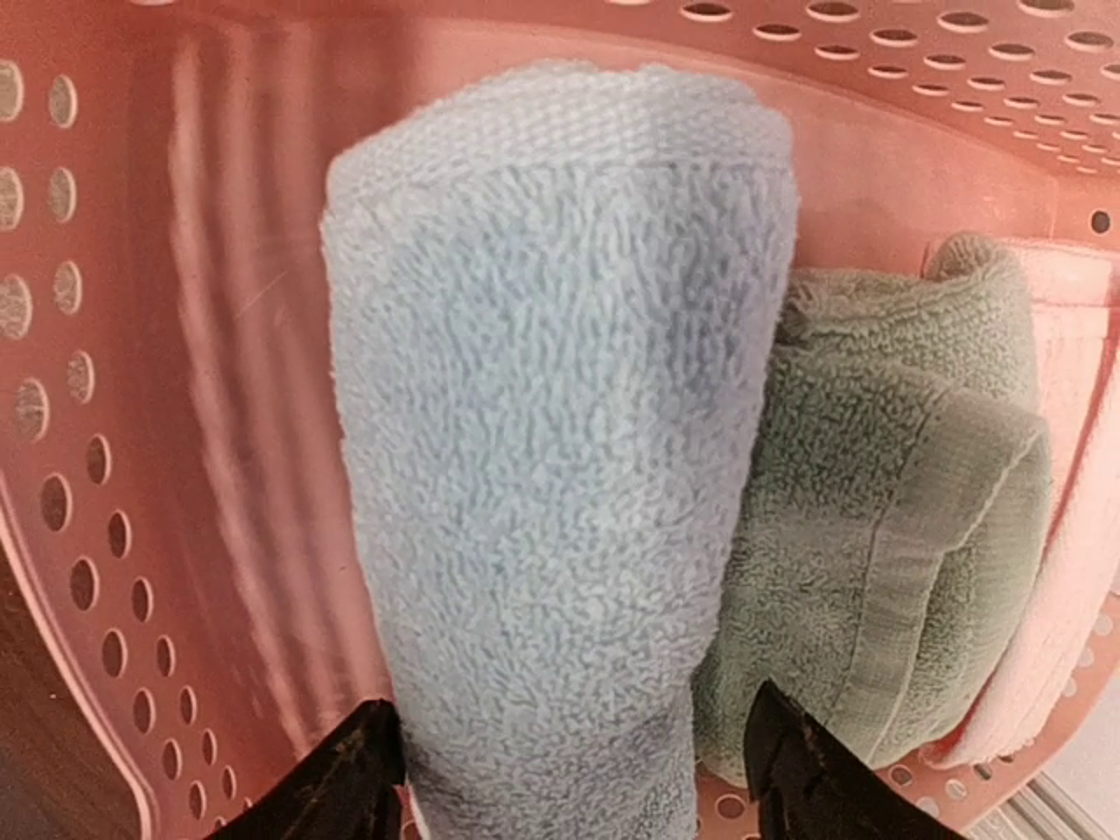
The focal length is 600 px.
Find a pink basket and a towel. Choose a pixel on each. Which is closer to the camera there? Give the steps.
Pink basket: at (177, 503), depth ≈ 10.9 cm
Towel: at (562, 245), depth ≈ 6.1 cm
Compare the depths: 6.1 < 10.9
Answer: towel
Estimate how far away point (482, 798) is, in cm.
8.1
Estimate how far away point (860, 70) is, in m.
0.10
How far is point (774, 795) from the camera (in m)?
0.08
